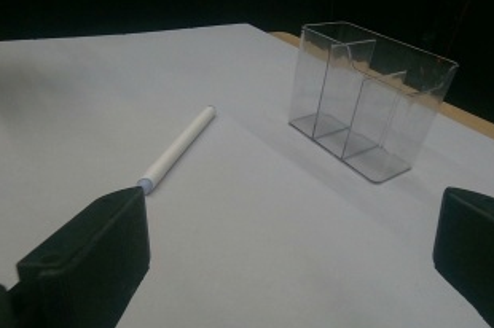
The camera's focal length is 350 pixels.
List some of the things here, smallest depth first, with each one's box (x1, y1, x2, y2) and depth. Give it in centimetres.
- white marker pen: [137, 105, 217, 196]; 26.7 cm
- clear plastic organizer: [290, 22, 457, 183]; 28.0 cm

